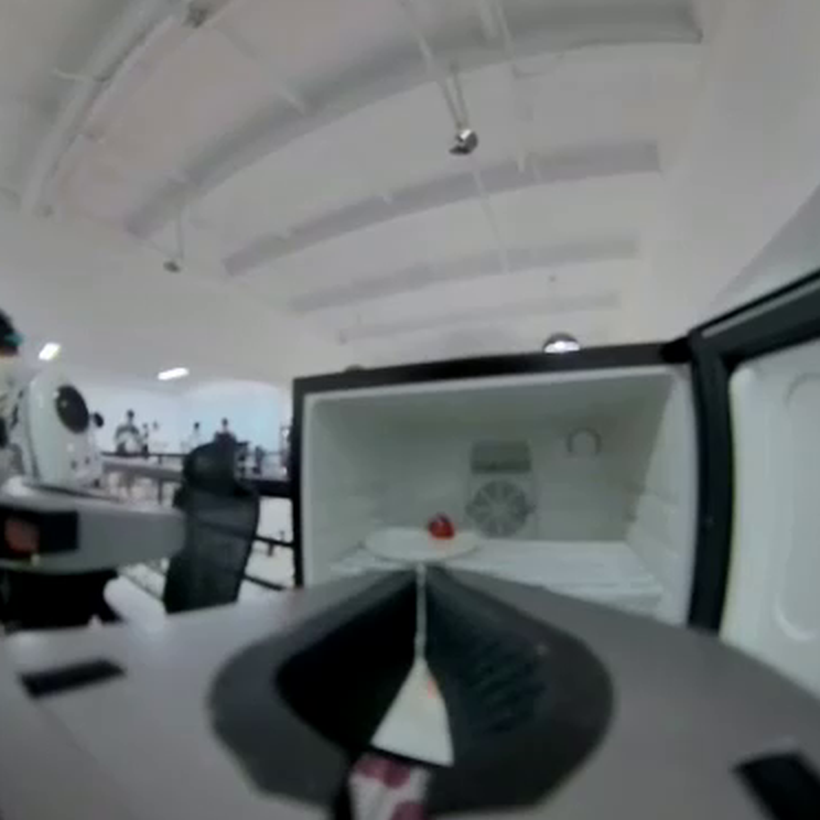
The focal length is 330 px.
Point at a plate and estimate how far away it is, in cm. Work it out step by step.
Position in the image: (397, 543)
Edges: (364, 545), (479, 545)
Span in pixels = 479 - 364 = 115 px
Real span ~ 14.7 cm
Depth = focal length * real span / span in pixels = 330 * 14.7 / 115 = 42.2 cm
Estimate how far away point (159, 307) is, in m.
3.403
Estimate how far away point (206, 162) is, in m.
2.242
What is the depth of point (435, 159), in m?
2.498
